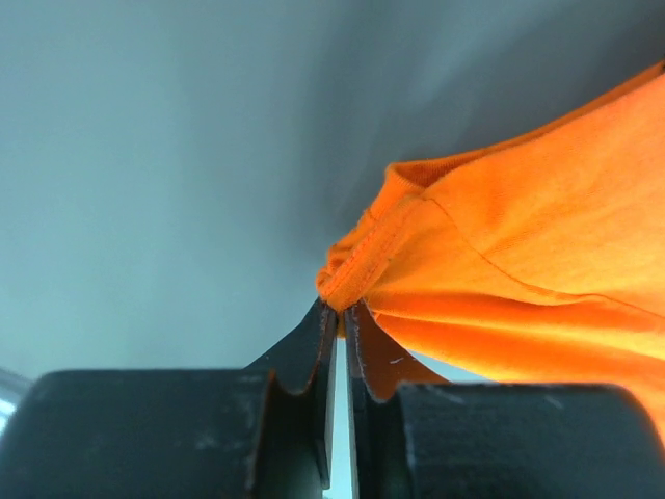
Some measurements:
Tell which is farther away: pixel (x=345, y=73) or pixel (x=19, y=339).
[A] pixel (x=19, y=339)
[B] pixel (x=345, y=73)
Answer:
[A] pixel (x=19, y=339)
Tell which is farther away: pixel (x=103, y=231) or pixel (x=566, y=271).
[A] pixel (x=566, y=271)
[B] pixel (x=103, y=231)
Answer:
[B] pixel (x=103, y=231)
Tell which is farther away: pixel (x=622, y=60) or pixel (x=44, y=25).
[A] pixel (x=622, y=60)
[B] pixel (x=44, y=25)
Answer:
[B] pixel (x=44, y=25)
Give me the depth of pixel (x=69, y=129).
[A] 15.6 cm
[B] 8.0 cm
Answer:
[A] 15.6 cm
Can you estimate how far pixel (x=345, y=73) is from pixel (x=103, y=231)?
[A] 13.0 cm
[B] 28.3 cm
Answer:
[A] 13.0 cm
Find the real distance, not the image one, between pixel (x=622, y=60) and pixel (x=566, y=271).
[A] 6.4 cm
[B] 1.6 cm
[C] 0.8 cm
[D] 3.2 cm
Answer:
[A] 6.4 cm
